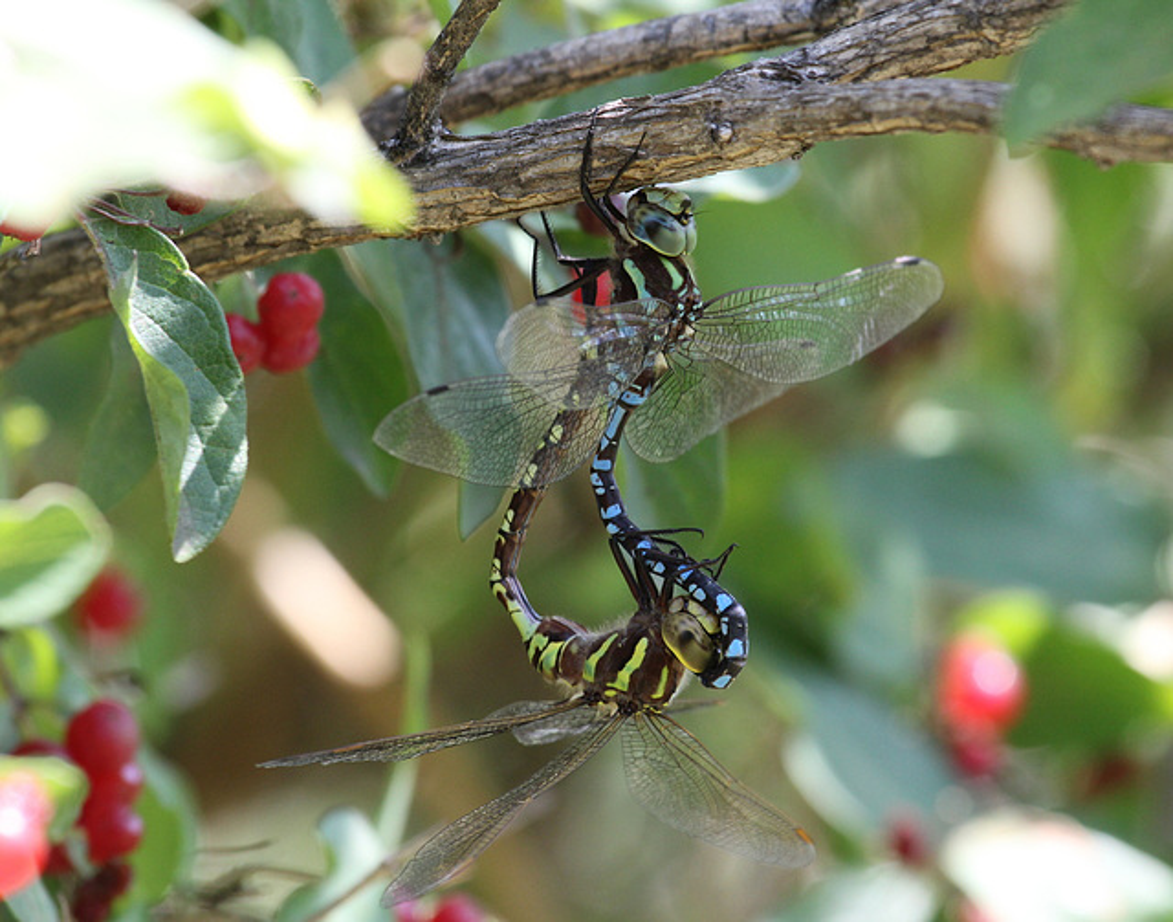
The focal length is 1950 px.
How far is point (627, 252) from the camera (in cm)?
23.7
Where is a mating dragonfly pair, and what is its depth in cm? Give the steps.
Location: (662, 413)
Opposite edges: (426, 891), (690, 204)
Size in the image = √((690 - 426)² + (891 - 204)²) = 736 px
Actual size ≈ 9.1 cm
Depth = focal length × actual size / size in the image = 1950 × 9.1 / 736 = 24.1 cm
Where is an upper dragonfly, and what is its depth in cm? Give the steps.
Location: (649, 354)
Opposite edges: (374, 437), (935, 266)
Size in the image = √((935 - 374)² + (437 - 266)²) = 586 px
Actual size ≈ 7.3 cm
Depth = focal length × actual size / size in the image = 1950 × 7.3 / 586 = 24.3 cm
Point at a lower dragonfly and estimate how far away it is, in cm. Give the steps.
Location: (589, 719)
Opposite edges: (264, 763), (699, 741)
Size in the image = √((699 - 264)² + (763 - 741)²) = 436 px
Actual size ≈ 5.4 cm
Depth = focal length × actual size / size in the image = 1950 × 5.4 / 436 = 24.2 cm
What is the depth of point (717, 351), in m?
0.253
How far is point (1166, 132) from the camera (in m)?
0.178
